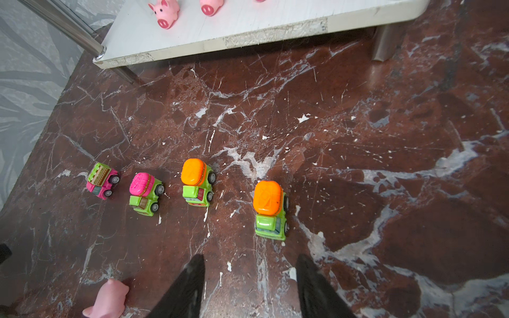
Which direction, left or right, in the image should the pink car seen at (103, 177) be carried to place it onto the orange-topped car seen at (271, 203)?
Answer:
Right.
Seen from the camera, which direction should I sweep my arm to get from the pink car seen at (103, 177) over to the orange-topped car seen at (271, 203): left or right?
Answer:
Right.
